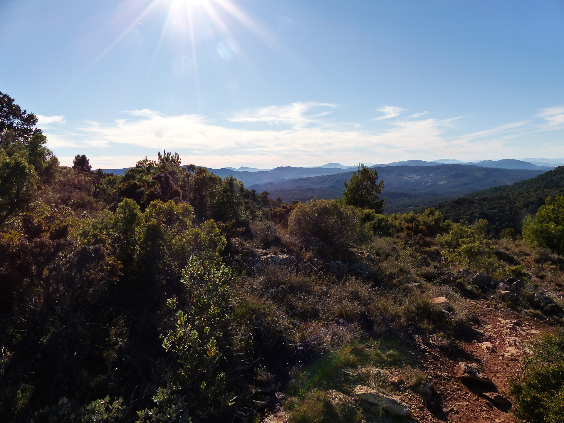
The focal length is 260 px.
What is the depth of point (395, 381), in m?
3.406
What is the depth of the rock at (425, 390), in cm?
334.0
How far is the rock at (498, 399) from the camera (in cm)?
346.1
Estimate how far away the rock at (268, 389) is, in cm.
305.9
